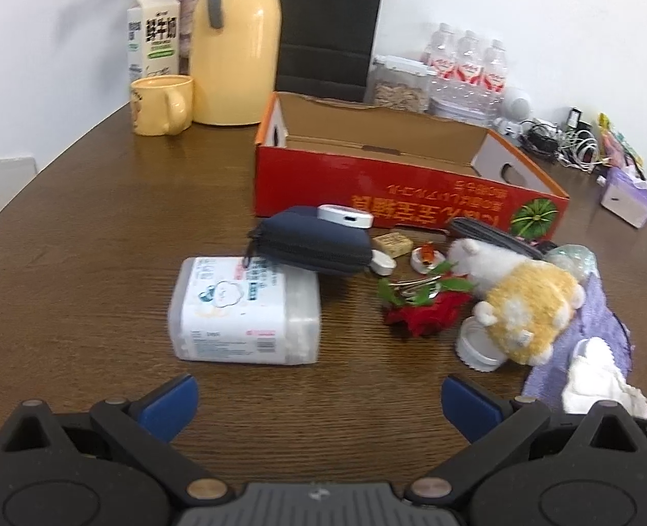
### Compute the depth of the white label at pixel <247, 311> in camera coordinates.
199 millimeters.

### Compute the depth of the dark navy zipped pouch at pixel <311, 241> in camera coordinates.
213 millimeters.

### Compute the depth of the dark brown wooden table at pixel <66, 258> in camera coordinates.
274 millimeters.

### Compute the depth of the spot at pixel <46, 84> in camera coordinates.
674 millimeters.

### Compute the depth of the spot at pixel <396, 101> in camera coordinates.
666 millimeters.

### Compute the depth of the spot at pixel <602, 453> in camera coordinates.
55 millimeters.

